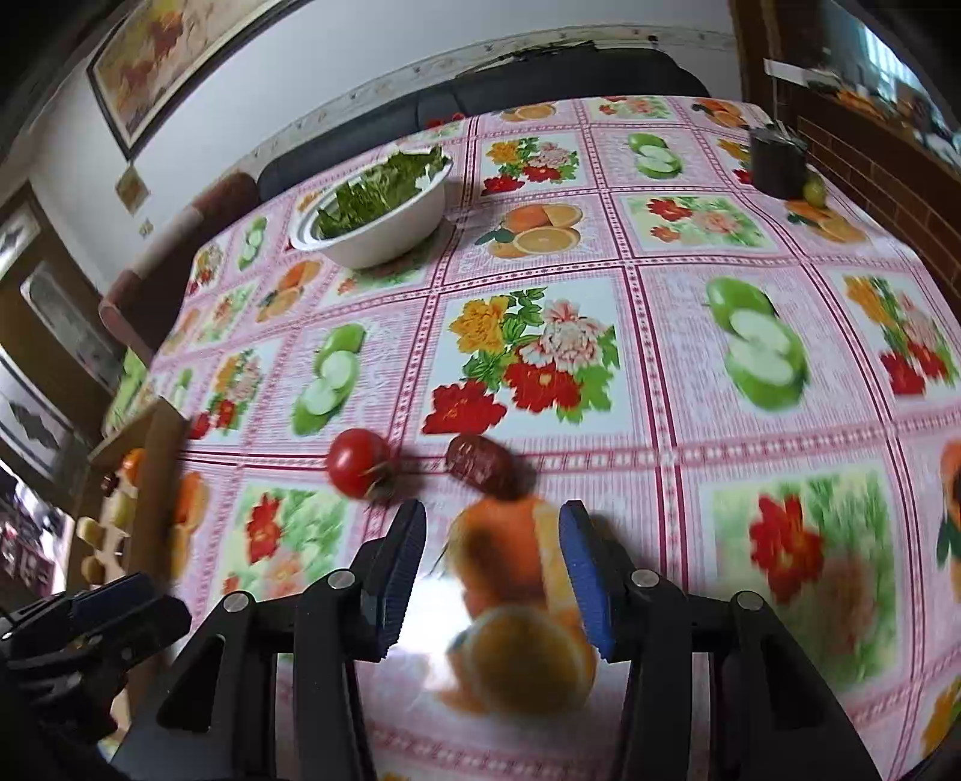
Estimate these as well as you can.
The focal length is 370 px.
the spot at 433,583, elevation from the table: 0 millimeters.
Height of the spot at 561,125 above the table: 34 millimeters.
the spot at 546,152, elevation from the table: 18 millimeters.
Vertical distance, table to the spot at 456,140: 41 millimeters.
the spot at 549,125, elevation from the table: 35 millimeters.
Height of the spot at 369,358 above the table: 0 millimeters.
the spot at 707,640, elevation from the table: 51 millimeters.
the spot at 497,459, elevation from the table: 15 millimeters.
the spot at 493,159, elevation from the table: 20 millimeters.
